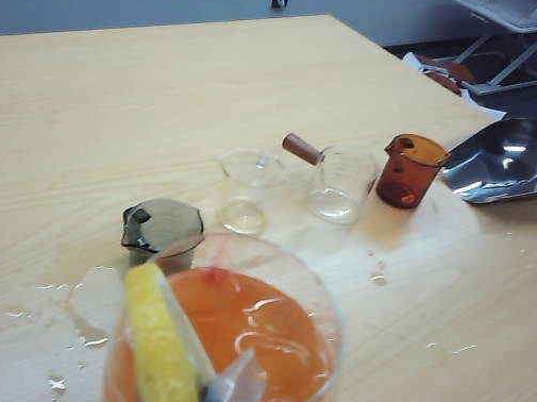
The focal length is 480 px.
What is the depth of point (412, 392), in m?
0.356
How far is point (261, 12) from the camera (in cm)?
222.2
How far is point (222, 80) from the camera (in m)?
0.679
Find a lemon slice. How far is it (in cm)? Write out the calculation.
Position in the image: (169, 379)
Edge pixels: (135, 366), (194, 358)
Apparent size = √((194 − 135)² + (366 − 358)²) = 60 px
Actual size ≈ 1.1 cm
Depth = focal length × actual size ÷ apparent size = 480 × 1.1 ÷ 60 = 8.8 cm
